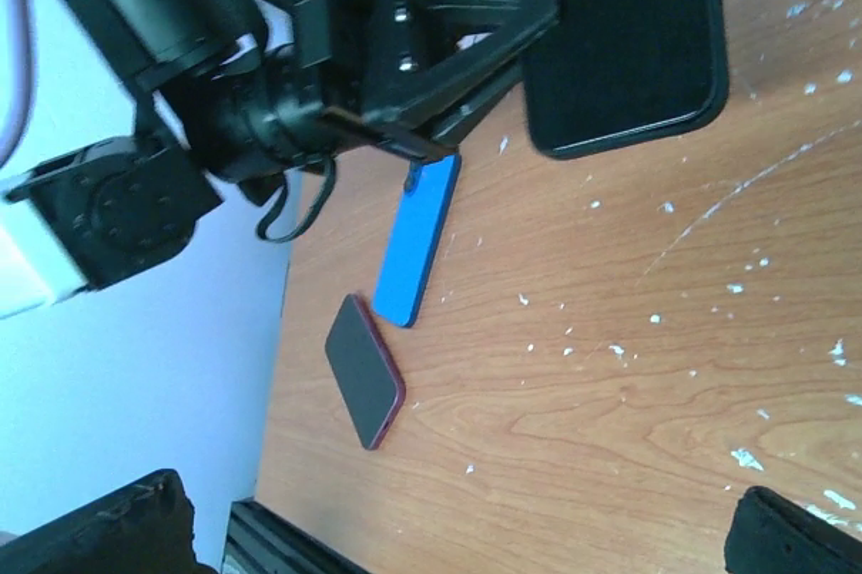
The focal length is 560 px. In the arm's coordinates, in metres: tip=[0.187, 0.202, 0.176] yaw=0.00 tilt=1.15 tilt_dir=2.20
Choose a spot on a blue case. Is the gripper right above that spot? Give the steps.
Blue case: at (422, 207)
Where the gripper would land: (859, 506)
Gap right in the image ≈ -0.256 m
Gap up in the image ≈ 0.235 m
Image right, in the arm's axes = (cos(yaw), sin(yaw)) = (cos(0.00), sin(0.00)) = (1.000, 0.000)
Image up, in the arm's axes = (-sin(yaw), cos(yaw)) = (0.000, 1.000)
Move = gap right × image right + gap up × image up = -0.256 × (1.000, 0.000) + 0.235 × (0.000, 1.000) = (-0.256, 0.235) m
Target = tip + move = (0.187, 0.202) + (-0.256, 0.235) = (-0.069, 0.437) m
Distance to move = √((-0.256)² + 0.235²) = 0.348 m
Lined up (within 0.02 m)? 0.348 ≥ 0.02, so no
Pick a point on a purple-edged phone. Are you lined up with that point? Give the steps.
Purple-edged phone: at (365, 372)
Where the gripper would land: (859, 506)
Gap right in the image ≈ -0.347 m
Gap up in the image ≈ 0.116 m
Image right, in the arm's axes = (cos(yaw), sin(yaw)) = (cos(0.00), sin(0.00)) = (1.000, 0.000)
Image up, in the arm's axes = (-sin(yaw), cos(yaw)) = (0.000, 1.000)
Move = gap right × image right + gap up × image up = -0.347 × (1.000, 0.000) + 0.116 × (0.000, 1.000) = (-0.347, 0.116) m
Target = tip + move = (0.187, 0.202) + (-0.347, 0.116) = (-0.160, 0.318) m
Distance to move = √((-0.347)² + 0.116²) = 0.366 m
Lined up (within 0.02 m)? 0.366 ≥ 0.02, so no
